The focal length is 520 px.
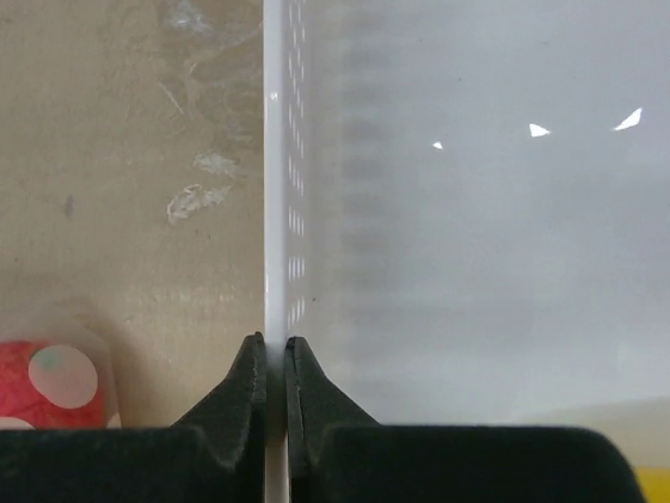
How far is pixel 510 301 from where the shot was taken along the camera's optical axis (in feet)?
0.715

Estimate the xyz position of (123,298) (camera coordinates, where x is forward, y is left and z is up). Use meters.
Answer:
(0.240, 0.102, -0.022)

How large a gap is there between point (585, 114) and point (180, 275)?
0.607 ft

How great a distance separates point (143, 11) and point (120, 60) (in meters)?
0.026

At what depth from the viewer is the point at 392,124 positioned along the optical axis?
0.223 metres

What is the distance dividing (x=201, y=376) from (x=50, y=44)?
181 mm

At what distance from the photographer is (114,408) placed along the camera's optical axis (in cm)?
21.9

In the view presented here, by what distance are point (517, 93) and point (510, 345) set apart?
0.102 metres

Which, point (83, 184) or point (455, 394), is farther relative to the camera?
point (83, 184)

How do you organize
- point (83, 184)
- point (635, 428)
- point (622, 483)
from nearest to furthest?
point (622, 483), point (635, 428), point (83, 184)

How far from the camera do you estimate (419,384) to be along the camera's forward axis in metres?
0.220

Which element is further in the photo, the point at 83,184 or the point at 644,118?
the point at 83,184

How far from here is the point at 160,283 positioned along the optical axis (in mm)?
239

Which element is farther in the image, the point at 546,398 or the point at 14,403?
the point at 546,398

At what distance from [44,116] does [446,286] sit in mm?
209

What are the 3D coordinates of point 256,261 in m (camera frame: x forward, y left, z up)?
(0.237, 0.037, -0.004)

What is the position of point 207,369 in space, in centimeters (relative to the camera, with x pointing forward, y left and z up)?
(23.6, 6.0, -5.5)

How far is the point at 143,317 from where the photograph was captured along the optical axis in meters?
0.239

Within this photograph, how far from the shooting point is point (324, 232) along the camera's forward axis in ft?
0.733

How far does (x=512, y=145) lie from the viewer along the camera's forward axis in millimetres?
219

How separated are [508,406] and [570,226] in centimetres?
7.7

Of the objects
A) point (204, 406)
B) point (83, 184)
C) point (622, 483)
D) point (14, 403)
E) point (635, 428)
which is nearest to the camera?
point (622, 483)

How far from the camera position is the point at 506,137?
0.219m
